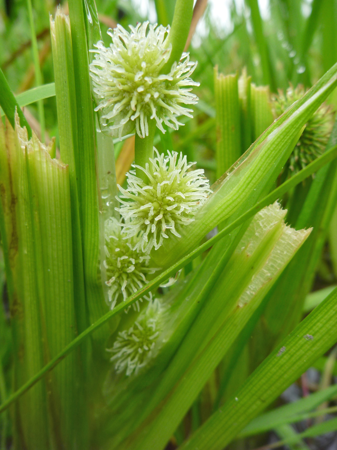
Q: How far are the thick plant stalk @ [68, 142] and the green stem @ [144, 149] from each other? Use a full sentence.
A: The distance from the thick plant stalk @ [68, 142] to the green stem @ [144, 149] is 1.6 centimeters.
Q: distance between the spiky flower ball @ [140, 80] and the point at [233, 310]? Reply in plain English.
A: Straight-line distance, the spiky flower ball @ [140, 80] to the point at [233, 310]: 4.8 centimeters.
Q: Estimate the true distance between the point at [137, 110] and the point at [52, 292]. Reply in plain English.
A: Straight-line distance, the point at [137, 110] to the point at [52, 292]: 4.1 centimeters.
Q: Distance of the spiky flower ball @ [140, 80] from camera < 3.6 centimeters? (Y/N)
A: N
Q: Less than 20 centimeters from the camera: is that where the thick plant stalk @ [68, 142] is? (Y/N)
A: Y
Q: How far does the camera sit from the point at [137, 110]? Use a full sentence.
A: In this image, the depth of the point at [137, 110] is roughly 7.8 centimeters.
